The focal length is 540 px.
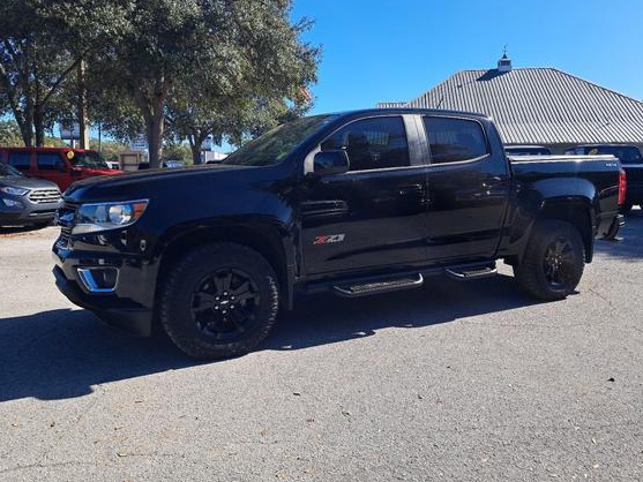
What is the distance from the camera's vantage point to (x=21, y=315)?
546 centimetres

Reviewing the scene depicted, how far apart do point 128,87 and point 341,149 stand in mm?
17181

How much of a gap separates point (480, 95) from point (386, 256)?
32494 mm

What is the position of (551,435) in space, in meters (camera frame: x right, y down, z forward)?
(1.33, 1.12, 3.12)

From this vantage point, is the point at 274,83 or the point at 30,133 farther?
the point at 30,133

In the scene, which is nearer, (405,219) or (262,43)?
(405,219)

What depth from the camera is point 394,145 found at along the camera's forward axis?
4891 millimetres

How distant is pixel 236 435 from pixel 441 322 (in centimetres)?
262

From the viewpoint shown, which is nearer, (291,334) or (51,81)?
(291,334)

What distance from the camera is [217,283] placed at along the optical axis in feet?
13.7

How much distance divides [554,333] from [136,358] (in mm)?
3590

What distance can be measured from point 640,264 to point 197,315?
6850 mm

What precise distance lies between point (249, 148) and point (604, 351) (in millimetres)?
3679

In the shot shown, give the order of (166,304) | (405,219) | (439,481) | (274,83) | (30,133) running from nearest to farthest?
1. (439,481)
2. (166,304)
3. (405,219)
4. (274,83)
5. (30,133)

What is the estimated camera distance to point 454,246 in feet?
17.0

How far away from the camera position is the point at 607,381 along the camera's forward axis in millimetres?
3831

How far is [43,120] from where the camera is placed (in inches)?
969

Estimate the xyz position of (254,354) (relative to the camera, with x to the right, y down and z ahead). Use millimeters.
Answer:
(-540, 918, 4398)

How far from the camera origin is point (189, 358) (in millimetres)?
4233

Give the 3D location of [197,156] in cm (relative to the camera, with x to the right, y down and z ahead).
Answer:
(-1047, -721, 4580)

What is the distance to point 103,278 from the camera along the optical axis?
3963 millimetres

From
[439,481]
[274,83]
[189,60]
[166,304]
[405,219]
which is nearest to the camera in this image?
[439,481]

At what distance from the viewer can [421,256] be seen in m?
5.03
